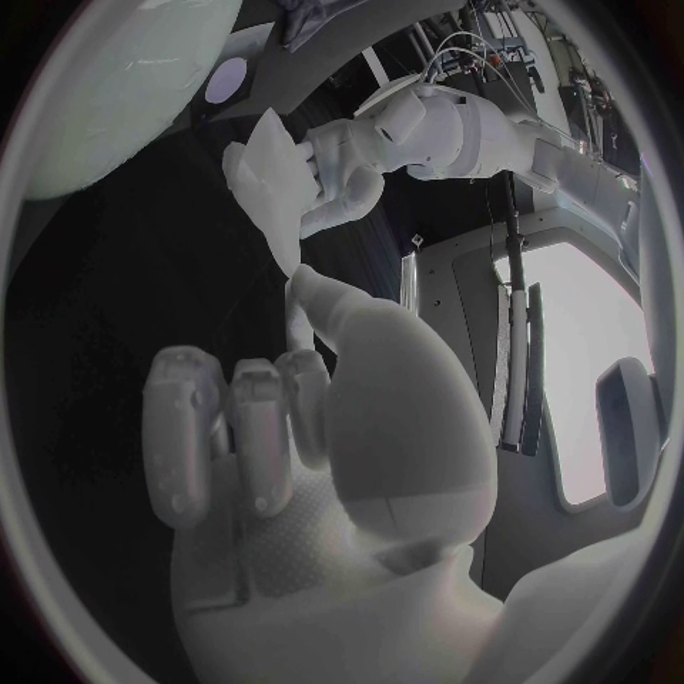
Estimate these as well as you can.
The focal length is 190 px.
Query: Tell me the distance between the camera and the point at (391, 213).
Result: 88.6 inches
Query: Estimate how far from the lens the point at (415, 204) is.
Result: 83.1 inches
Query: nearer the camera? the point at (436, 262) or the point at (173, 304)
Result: the point at (173, 304)
